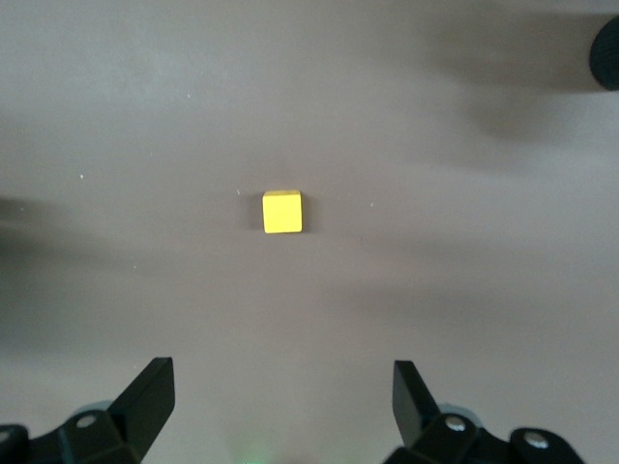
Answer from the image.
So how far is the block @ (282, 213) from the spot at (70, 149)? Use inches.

About 12.2 inches

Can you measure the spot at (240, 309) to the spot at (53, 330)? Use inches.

About 11.7 inches

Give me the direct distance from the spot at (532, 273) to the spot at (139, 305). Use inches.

About 23.8 inches

